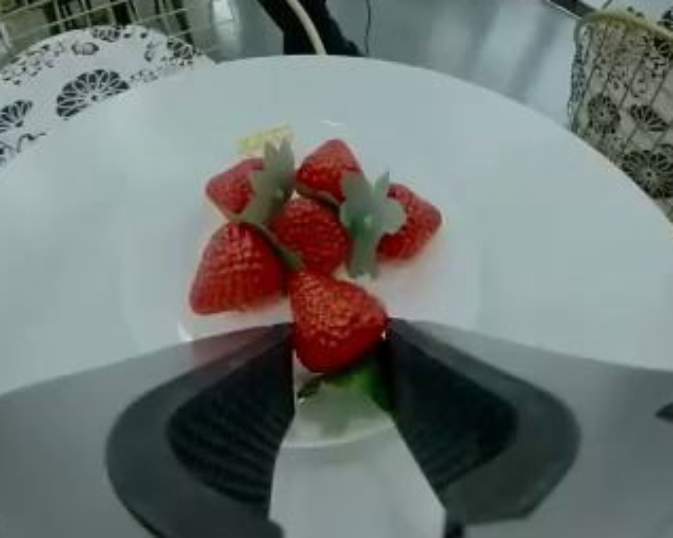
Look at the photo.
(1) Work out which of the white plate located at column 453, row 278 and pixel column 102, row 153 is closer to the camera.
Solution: white plate located at column 453, row 278
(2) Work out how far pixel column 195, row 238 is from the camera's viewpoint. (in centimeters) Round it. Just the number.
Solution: 14
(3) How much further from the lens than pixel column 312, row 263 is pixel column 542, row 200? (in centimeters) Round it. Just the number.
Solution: 5
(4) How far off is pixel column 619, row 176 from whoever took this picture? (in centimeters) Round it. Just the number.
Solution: 18
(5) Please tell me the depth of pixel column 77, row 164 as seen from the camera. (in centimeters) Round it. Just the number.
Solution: 16
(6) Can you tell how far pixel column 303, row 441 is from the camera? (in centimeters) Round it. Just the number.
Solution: 11
